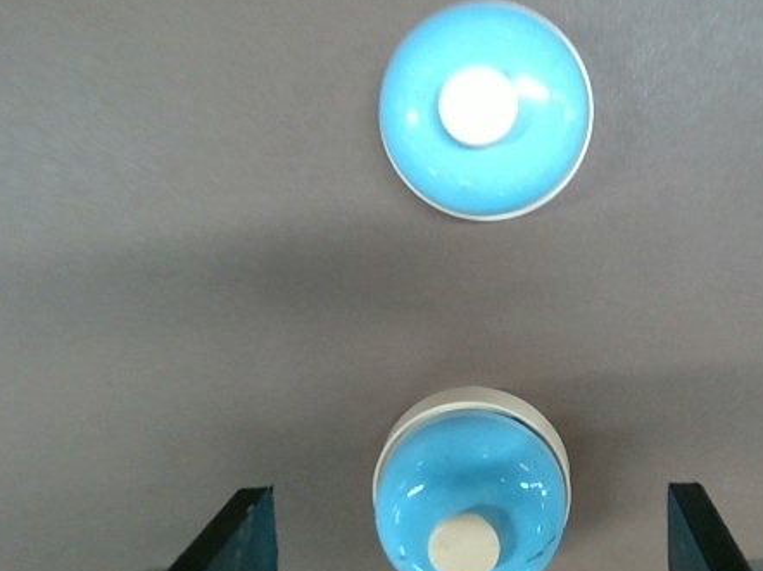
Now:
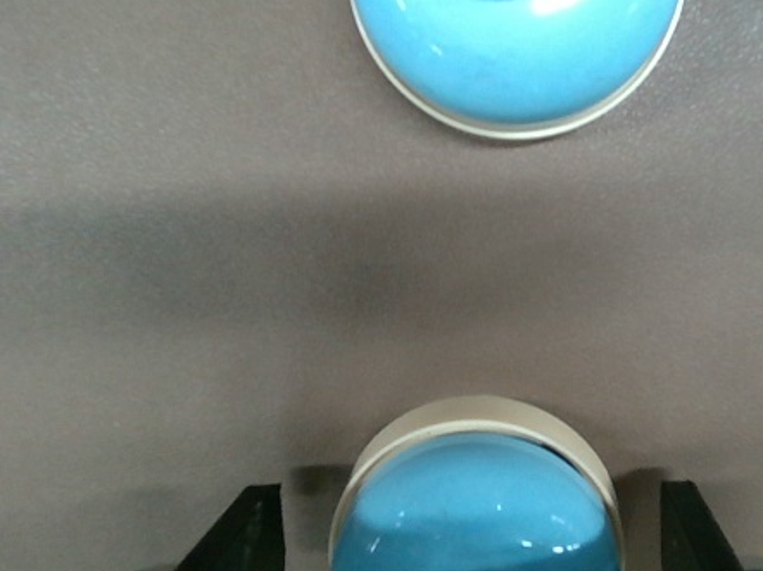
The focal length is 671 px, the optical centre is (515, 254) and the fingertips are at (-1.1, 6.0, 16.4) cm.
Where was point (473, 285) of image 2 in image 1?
[466, 313]
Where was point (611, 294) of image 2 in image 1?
[558, 317]
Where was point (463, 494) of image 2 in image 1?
[461, 449]
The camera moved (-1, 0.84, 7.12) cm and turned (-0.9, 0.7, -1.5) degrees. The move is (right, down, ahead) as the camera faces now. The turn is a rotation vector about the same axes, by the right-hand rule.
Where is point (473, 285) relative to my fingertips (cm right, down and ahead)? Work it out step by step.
Match in image 1: (466, 313)
Lens distortion: small
With the camera's turn undone = (466, 313) rotated by (0.9, -0.7, 1.5) degrees = (456, 301)
Shift in x = 456 - 473 = -17 px
Pixels from centre = 456 - 515 = -59 px
Depth = (focal length * move right - pixels from centre * move ahead) / shift = (671 * (-1) - (-59) * 7.12) / (-17) = (-671 - (-420.08)) / (-17) = -250.92 / (-17) = 14.8 cm
Right of the camera = (x - centre x) * depth / focal length = (473 - 515) * 14.8 / 671 = -0.9 cm
Down from the camera = (y - centre y) * depth / focal length = (285 - 254) * 14.8 / 671 = 0.7 cm
From the fingertips = (right, down, depth) - fingertips = (-0.9, 0.7, 14.8) - (-1.1, 6.0, 16.4) = (0.2, -5.3, -1.6) cm
Would closing now pinch that exact spot? no
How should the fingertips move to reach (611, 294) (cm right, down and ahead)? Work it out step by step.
Match in image 1: (558, 317)
Lens distortion: small
With the camera's turn undone = (558, 317) rotated by (0.9, -0.7, 1.5) degrees = (548, 307)
Shift in x = 548 - 611 = -63 px
Pixels from centre = 548 - 515 = 33 px
Depth = (focal length * move right - pixels from centre * move ahead) / shift = (671 * (-1) - 33 * 7.12) / (-63) = (-671 - 234.96) / (-63) = -905.96 / (-63) = 14.4 cm
Right of the camera = (x - centre x) * depth / focal length = (611 - 515) * 14.4 / 671 = 2.1 cm
Down from the camera = (y - centre y) * depth / focal length = (294 - 254) * 14.4 / 671 = 0.9 cm
From the fingertips = (right, down, depth) - fingertips = (2.1, 0.9, 14.4) - (-1.1, 6.0, 16.4) = (3.2, -5.1, -2.0) cm
Would closing now pinch that exact spot? no
